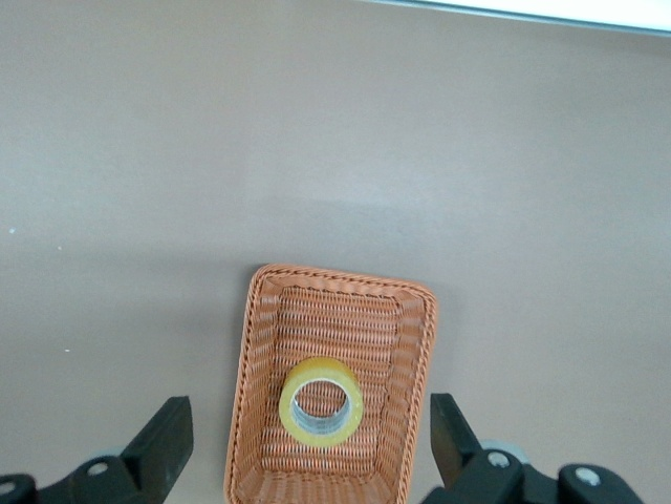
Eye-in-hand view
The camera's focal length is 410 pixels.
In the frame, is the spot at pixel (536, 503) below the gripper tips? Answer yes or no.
Yes.

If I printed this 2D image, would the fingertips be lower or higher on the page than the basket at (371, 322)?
Lower.

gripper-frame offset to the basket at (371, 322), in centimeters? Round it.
right: 6, down: 9, forward: 41

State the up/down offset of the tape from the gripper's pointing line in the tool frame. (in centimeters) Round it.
down: 23

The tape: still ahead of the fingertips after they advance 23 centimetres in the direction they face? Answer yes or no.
Yes.

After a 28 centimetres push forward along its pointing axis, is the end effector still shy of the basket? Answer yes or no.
Yes.

